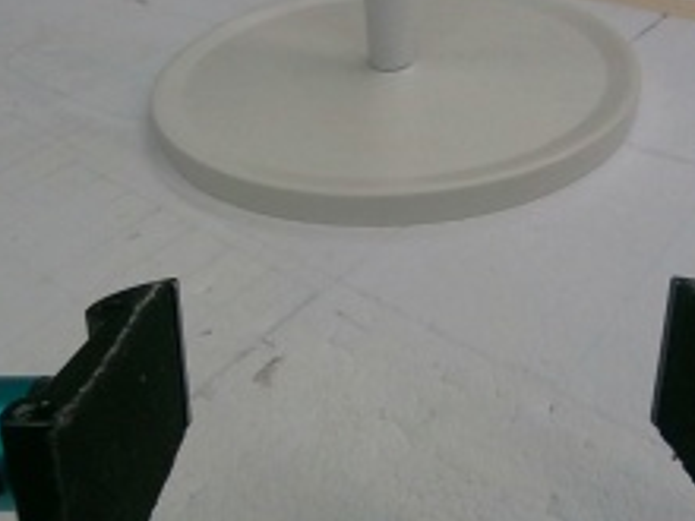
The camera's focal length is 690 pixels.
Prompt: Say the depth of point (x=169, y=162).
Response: Depth: 274 mm.

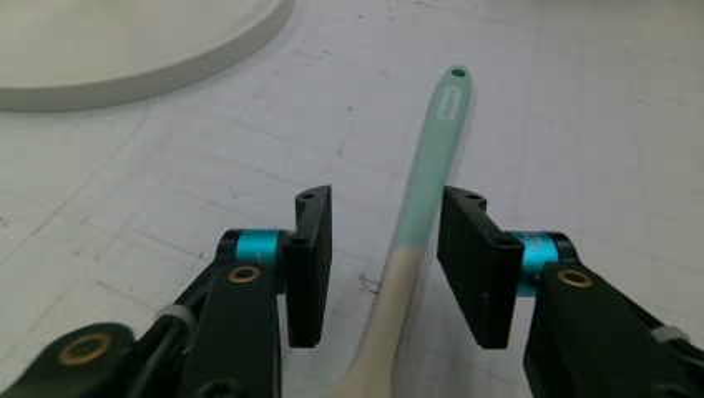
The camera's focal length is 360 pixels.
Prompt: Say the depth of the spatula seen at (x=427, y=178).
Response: Depth: 136 mm.

